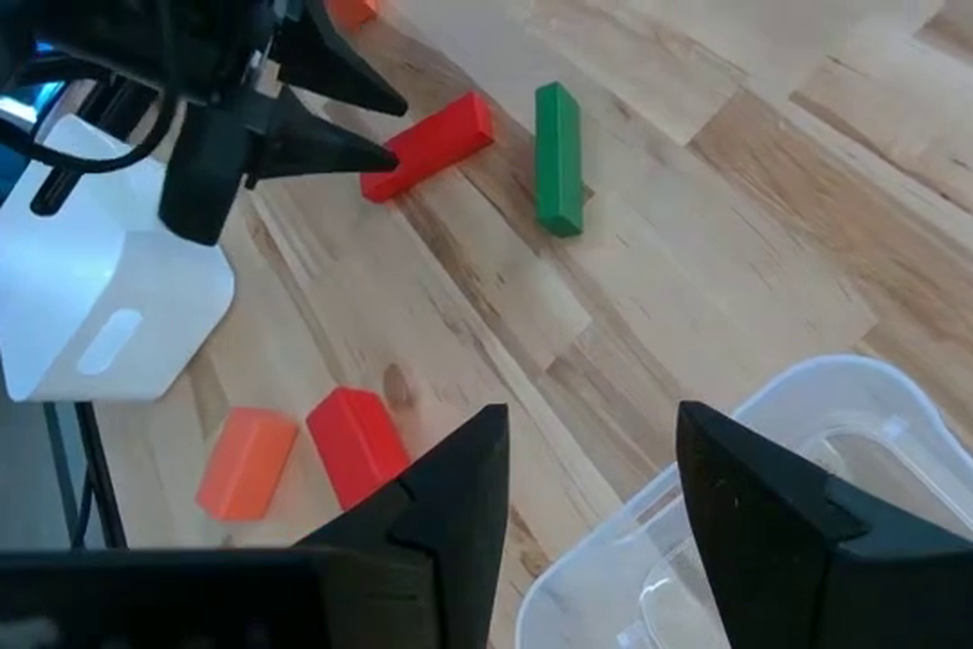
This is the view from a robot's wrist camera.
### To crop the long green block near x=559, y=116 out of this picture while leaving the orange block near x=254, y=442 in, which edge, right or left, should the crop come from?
Right

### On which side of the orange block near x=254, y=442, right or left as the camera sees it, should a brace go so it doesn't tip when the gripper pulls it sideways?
Right

